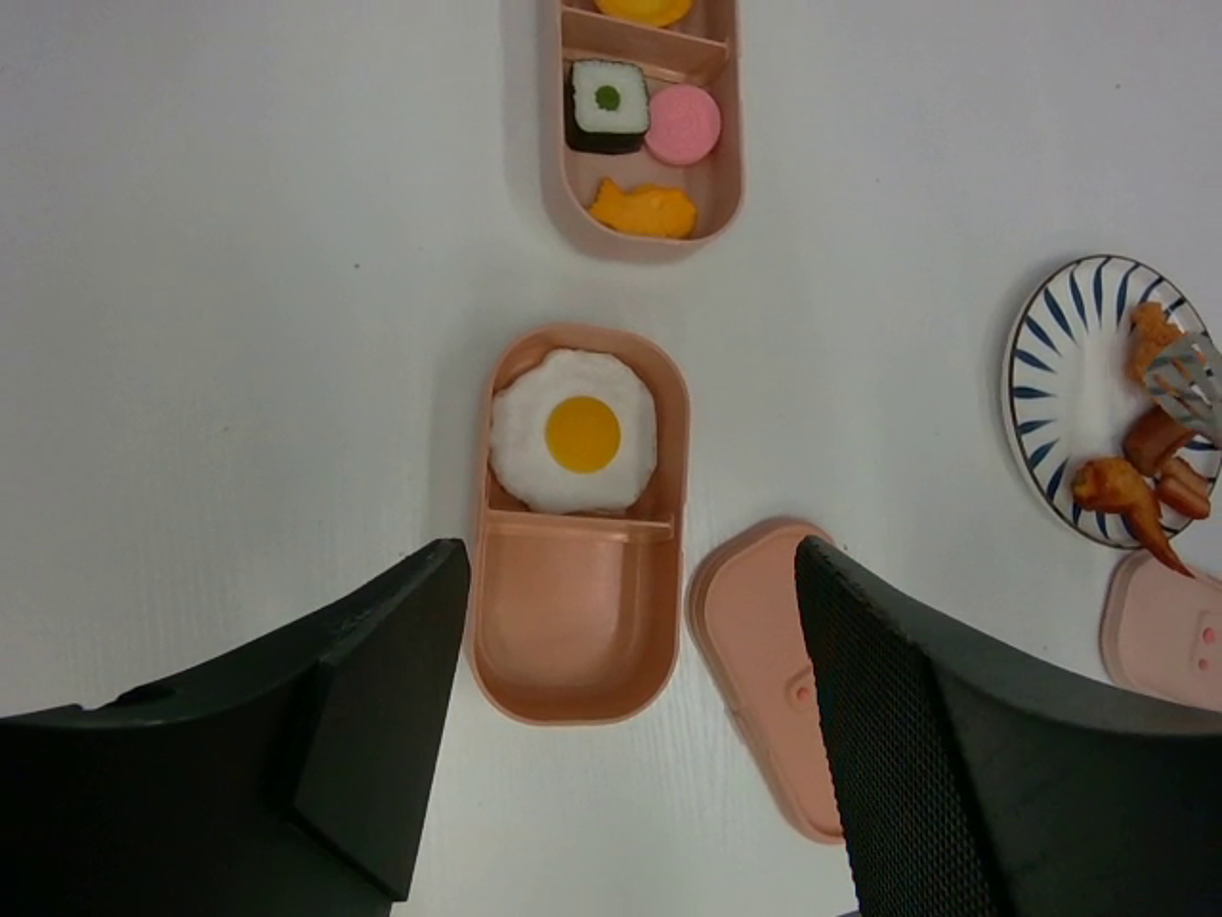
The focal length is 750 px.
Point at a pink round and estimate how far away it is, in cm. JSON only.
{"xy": [684, 115], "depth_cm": 40.6}
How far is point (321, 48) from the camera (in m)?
0.372
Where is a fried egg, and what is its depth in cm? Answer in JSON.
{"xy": [575, 421], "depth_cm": 38.3}
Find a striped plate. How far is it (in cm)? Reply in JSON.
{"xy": [1072, 402], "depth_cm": 50.3}
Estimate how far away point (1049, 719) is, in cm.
6.2
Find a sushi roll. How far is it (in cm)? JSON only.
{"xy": [604, 94], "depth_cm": 38.7}
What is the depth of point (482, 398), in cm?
38.6
